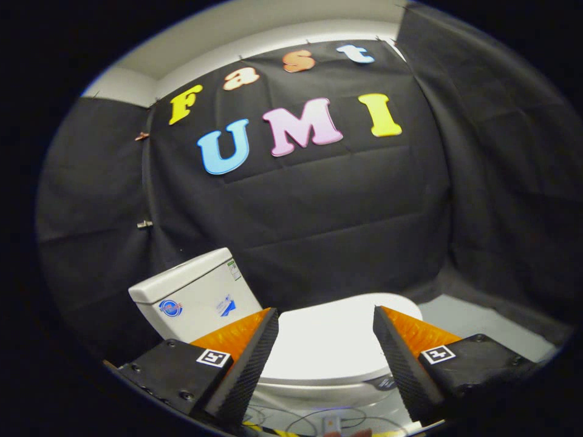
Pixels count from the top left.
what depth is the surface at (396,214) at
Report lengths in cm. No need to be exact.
85 cm
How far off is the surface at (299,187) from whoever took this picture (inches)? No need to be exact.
36 in
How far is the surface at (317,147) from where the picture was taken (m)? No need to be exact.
0.88 m
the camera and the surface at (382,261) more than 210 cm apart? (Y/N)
N
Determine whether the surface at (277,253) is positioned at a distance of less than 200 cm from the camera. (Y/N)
Y
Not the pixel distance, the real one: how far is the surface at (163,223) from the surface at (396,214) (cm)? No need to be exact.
138 cm
